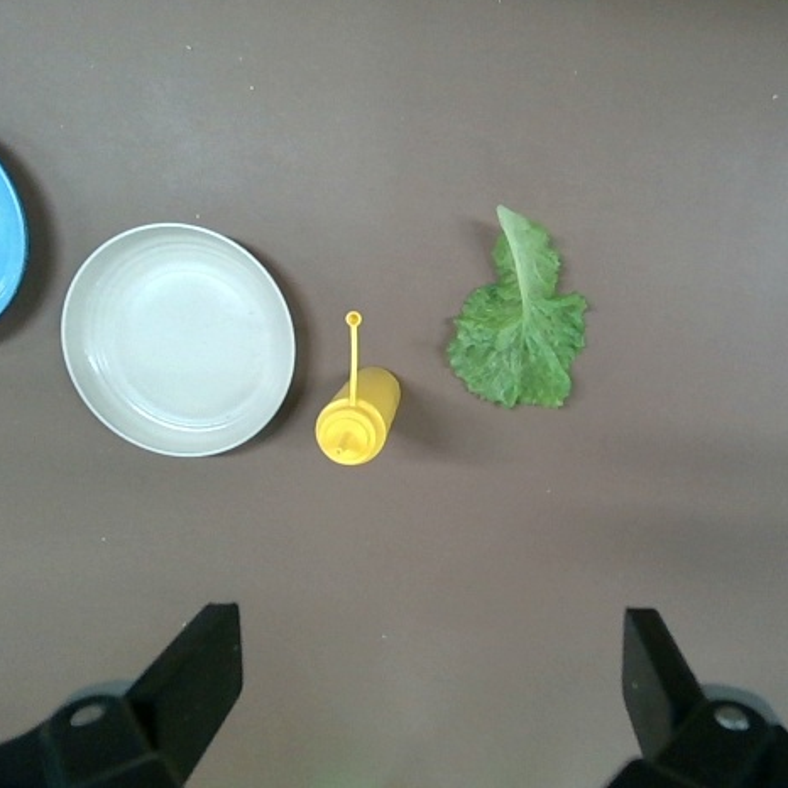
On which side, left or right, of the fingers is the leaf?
right

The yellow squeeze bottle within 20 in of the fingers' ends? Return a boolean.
true

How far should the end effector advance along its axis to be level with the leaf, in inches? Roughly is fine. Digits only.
16

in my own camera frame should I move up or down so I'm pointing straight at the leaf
up

